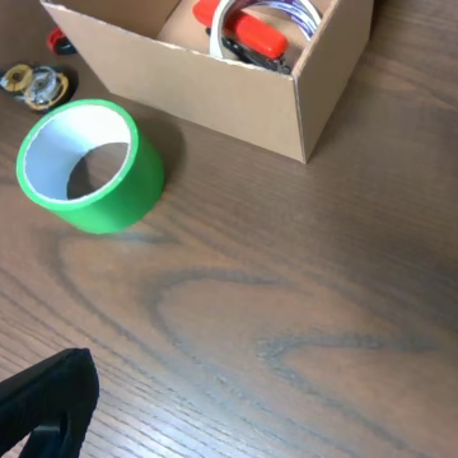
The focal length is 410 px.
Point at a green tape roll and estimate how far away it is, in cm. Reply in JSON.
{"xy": [85, 125], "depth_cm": 31.8}
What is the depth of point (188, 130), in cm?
34.2
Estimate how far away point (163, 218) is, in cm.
31.7
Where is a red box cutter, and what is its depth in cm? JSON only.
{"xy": [258, 36], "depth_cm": 31.7}
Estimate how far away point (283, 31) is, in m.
0.367
